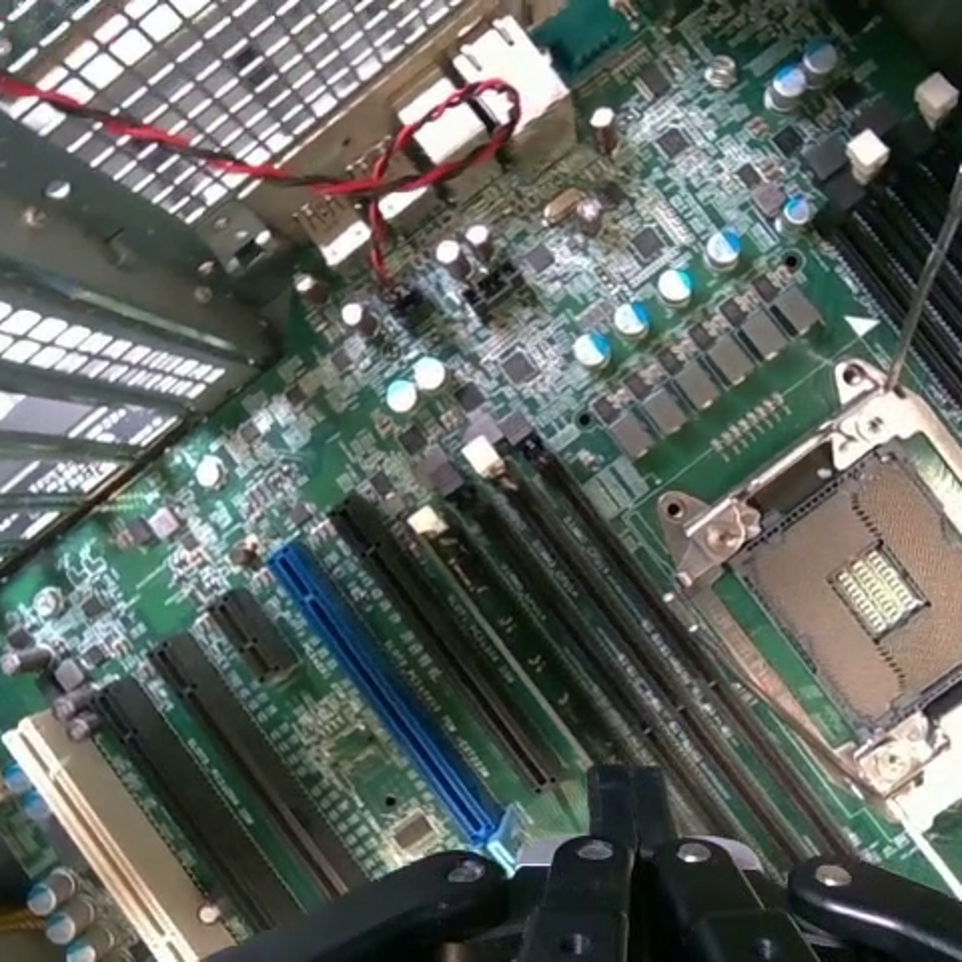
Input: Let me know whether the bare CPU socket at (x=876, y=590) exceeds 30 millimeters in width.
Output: Yes
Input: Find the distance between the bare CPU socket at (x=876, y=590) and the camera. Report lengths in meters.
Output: The depth is 0.200 meters.
